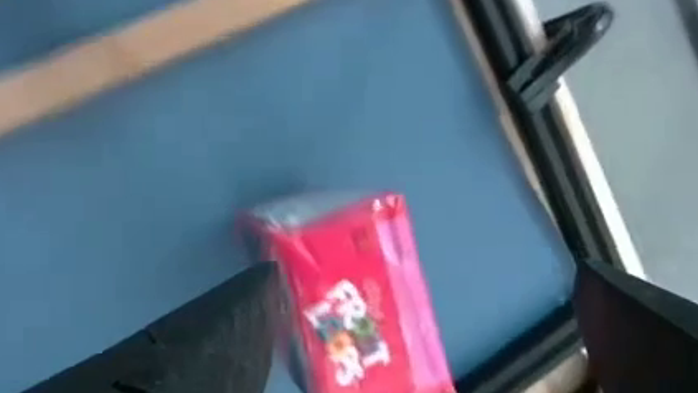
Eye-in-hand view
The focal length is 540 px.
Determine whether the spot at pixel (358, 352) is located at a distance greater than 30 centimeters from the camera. no
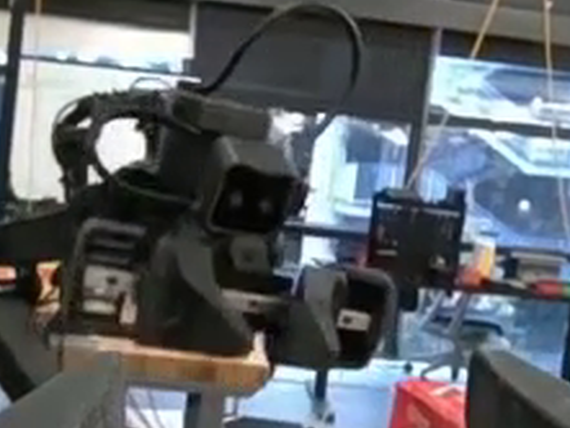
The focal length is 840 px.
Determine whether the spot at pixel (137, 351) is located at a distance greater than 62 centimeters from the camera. no
